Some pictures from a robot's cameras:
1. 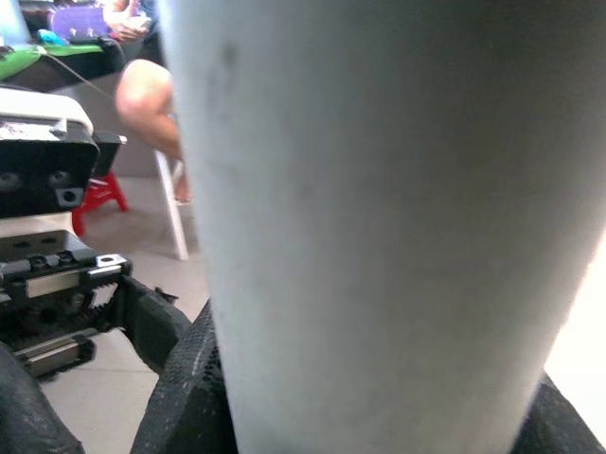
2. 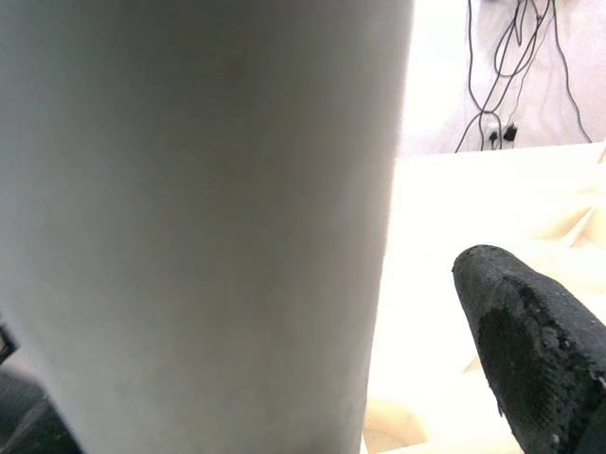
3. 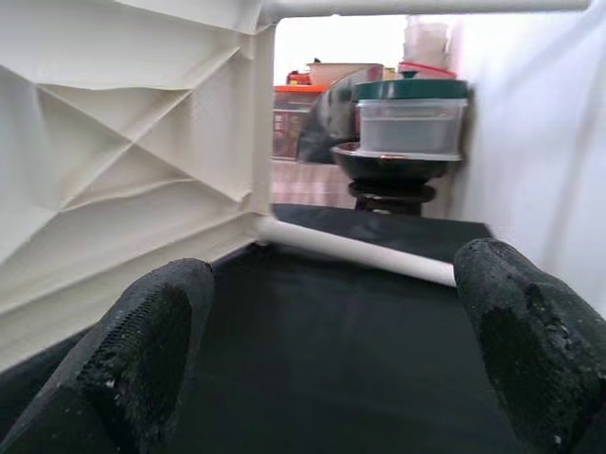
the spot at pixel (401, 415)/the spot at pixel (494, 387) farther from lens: the spot at pixel (401, 415)
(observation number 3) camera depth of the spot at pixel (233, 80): 52 cm
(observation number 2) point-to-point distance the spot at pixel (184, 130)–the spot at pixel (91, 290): 3 cm
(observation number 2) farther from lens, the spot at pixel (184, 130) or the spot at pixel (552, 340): the spot at pixel (552, 340)
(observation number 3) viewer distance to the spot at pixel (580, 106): 51 cm
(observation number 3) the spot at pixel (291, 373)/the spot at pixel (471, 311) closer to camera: the spot at pixel (471, 311)
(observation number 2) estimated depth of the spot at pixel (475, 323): 9 cm
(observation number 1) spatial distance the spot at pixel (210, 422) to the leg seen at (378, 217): 4 cm
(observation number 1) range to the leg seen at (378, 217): 4 cm
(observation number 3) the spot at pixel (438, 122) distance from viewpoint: 107 cm
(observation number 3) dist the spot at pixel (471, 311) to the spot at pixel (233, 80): 50 cm
